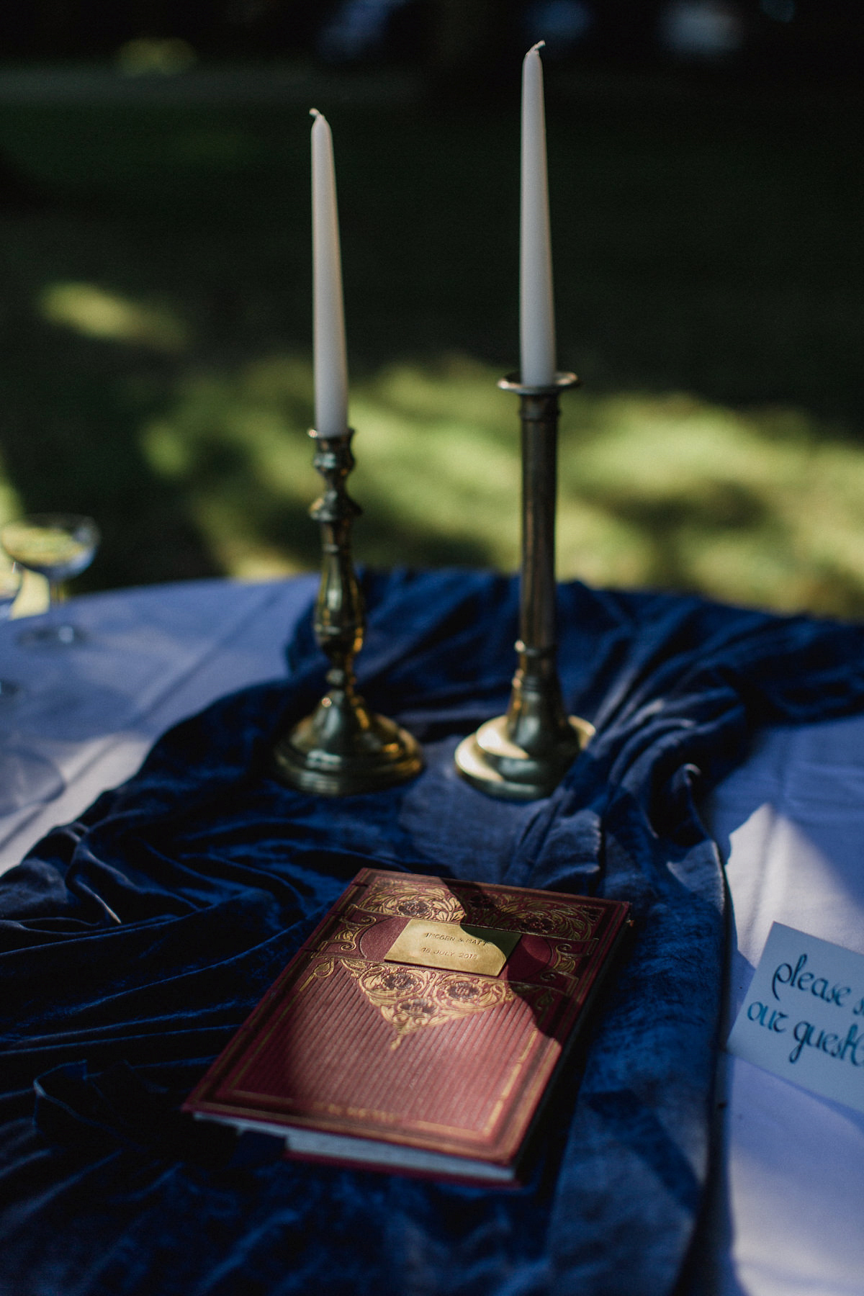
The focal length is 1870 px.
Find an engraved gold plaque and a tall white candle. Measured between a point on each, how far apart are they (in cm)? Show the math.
Engraved gold plaque: at (452, 946), depth ≈ 100.8 cm
Tall white candle: at (535, 235), depth ≈ 112.0 cm
Offset in the image plane ≈ 41.1 cm
Depth offset = 112.0 - 100.8 = 11.2 cm
Straight-line distance = sqrt(offset in the image plane^2 + depth offset^2) = sqrt(41.1^2 + 11.2^2) = 42.6 cm
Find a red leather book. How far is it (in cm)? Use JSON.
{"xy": [417, 1024], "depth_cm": 94.9}
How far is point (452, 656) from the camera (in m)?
1.449
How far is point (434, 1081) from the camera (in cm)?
91.1
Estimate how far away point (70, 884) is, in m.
1.103
